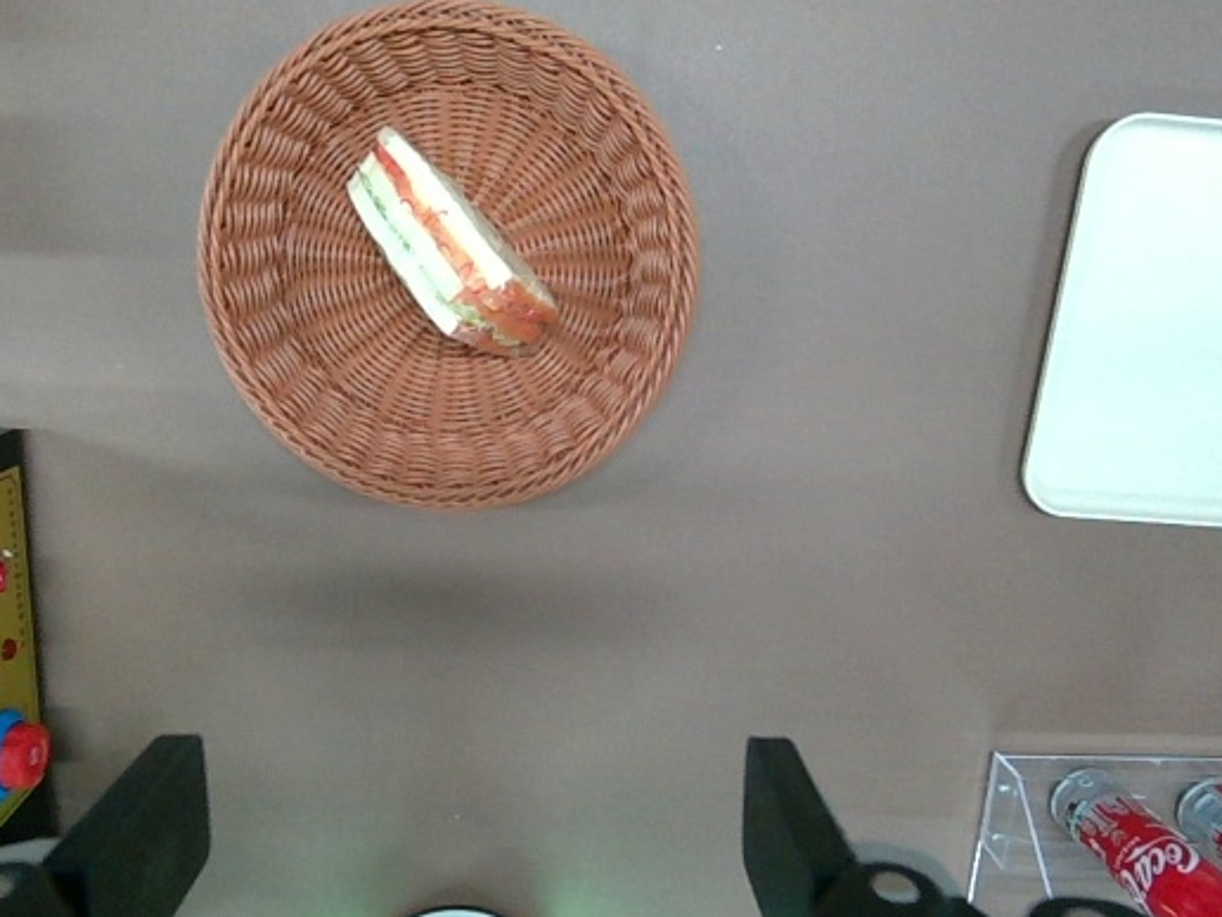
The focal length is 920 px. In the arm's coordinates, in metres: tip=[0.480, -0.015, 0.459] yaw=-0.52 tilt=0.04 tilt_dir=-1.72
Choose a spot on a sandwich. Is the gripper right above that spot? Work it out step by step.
Sandwich: at (451, 247)
Going straight down, the gripper lands at: (518, 401)
Offset right in the picture ≈ -0.033 m
Offset up in the picture ≈ 0.095 m
Picture right, in the arm's axes = (cos(yaw), sin(yaw)) = (cos(-0.52), sin(-0.52)) = (0.868, -0.497)
Picture up, in the arm's axes = (-sin(yaw), cos(yaw)) = (0.497, 0.868)
Move = offset right × picture right + offset up × picture up = -0.033 × (0.868, -0.497) + 0.095 × (0.497, 0.868) = (0.019, 0.099) m
New position = tip + move = (0.480, -0.015) + (0.019, 0.099) = (0.499, 0.084) m
Distance to move = √(0.019² + 0.099²) = 0.101 m
Lined up (within 0.02 m)? 0.101 ≥ 0.02, so no
